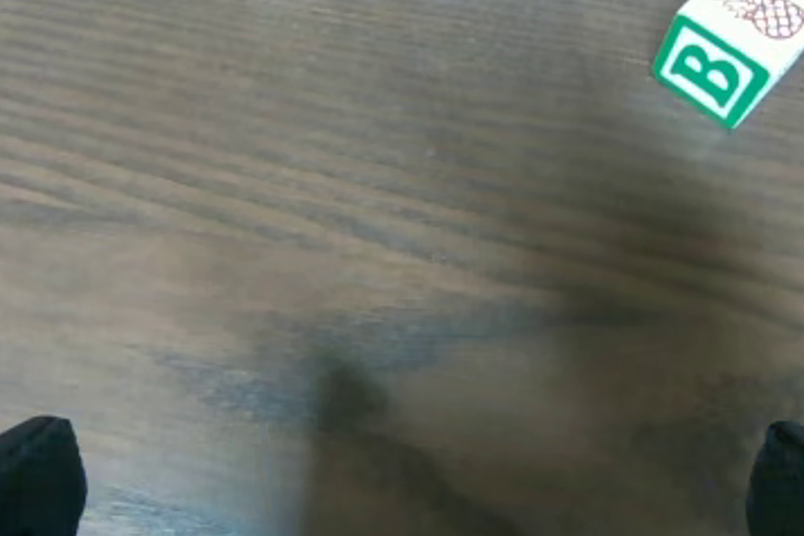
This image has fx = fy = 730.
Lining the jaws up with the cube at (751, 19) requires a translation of 91 mm right and 31 mm up.
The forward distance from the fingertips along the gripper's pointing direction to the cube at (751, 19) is 123 mm.
